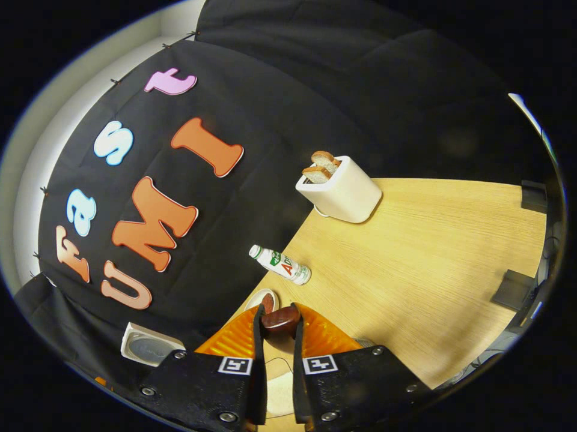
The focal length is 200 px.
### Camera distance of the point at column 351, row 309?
330 millimeters

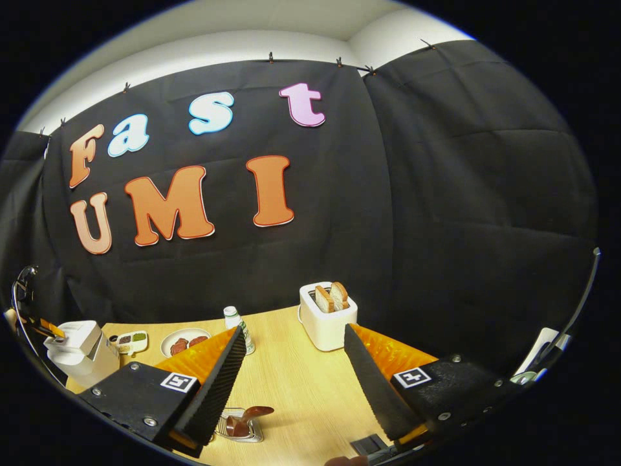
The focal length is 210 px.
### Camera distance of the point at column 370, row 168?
889 millimeters

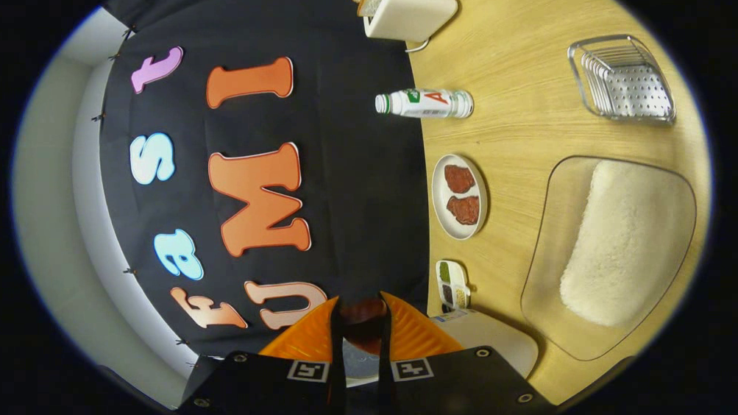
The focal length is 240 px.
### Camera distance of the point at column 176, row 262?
670 millimeters

